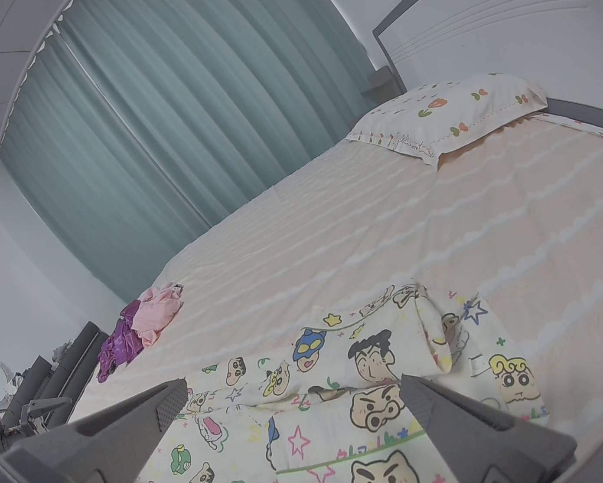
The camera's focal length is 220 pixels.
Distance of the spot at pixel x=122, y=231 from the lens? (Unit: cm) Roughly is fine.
around 173 centimetres
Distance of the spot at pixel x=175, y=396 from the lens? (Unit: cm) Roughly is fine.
around 7 centimetres
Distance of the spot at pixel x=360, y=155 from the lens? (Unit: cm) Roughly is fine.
around 78 centimetres
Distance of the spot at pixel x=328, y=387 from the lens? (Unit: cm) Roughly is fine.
around 18 centimetres
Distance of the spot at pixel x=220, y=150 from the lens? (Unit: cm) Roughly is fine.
around 152 centimetres
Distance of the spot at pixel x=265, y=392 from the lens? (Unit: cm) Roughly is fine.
around 22 centimetres
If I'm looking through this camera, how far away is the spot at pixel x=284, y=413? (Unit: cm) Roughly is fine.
around 17 centimetres
